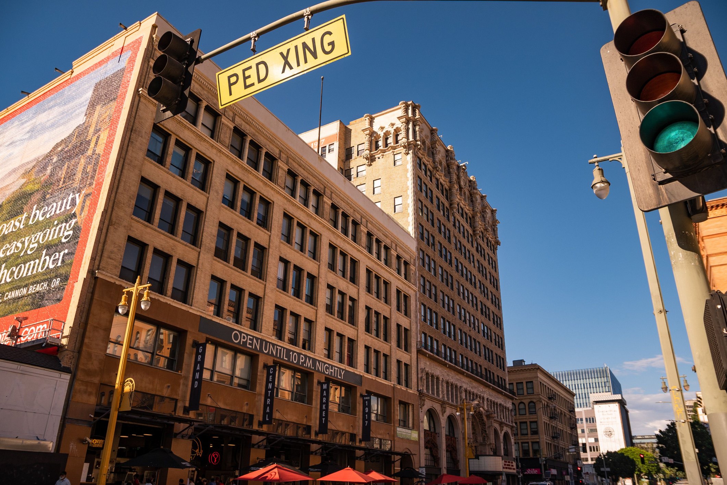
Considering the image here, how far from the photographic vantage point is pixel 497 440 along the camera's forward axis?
6906 centimetres

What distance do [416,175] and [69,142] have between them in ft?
126

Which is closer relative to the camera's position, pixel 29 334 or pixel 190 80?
pixel 190 80

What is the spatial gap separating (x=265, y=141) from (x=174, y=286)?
13.0 metres

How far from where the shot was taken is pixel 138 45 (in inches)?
1155

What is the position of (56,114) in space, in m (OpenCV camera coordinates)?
(-18.50, -7.70, 31.98)

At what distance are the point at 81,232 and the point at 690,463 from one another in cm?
2503

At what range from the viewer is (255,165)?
1395 inches

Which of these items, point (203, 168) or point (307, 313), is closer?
point (203, 168)

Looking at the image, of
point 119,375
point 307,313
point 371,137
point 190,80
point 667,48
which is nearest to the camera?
point 667,48

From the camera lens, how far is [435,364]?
182 ft

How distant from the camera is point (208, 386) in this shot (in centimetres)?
2733

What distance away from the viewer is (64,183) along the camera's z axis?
28.1 m

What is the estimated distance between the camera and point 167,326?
26.3 metres

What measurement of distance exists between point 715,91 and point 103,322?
24464 mm

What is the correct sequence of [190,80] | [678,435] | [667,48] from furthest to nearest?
[678,435] > [190,80] > [667,48]

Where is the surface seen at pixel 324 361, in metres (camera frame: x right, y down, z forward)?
(-2.75, 8.29, 37.09)

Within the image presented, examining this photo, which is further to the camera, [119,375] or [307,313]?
[307,313]

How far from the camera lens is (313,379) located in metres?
35.5

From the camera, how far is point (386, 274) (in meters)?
49.7

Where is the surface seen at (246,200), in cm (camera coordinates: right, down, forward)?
(-746, -269, 3403)

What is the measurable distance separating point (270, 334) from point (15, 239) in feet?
49.3

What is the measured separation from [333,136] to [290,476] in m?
49.9
